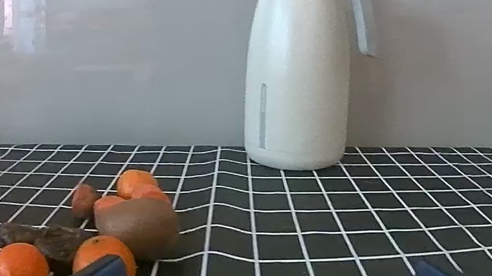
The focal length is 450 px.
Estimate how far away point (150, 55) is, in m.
0.590
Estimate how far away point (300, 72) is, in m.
0.486
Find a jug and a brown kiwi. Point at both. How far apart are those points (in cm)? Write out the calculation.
Jug: pixel (298, 53), depth ≈ 48.2 cm
Brown kiwi: pixel (146, 225), depth ≈ 30.0 cm
Gap in the image plane ≈ 20.0 cm
Depth gap = 48.2 - 30.0 = 18.2 cm
Distance = √(gap in the image plane² + depth gap²) = √(20.0² + 18.2²) = 27.0 cm
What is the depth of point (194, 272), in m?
0.297
